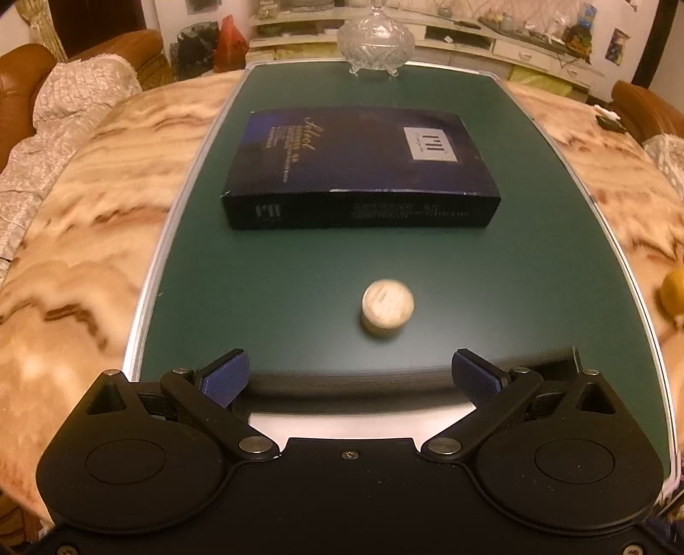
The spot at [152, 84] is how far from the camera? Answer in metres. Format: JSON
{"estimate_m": 1.090}
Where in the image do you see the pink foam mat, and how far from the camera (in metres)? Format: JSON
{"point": null, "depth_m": null}
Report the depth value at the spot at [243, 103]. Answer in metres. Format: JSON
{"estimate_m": 0.484}
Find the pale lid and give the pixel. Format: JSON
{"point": [388, 310]}
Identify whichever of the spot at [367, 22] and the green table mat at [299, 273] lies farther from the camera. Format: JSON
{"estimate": "spot at [367, 22]"}
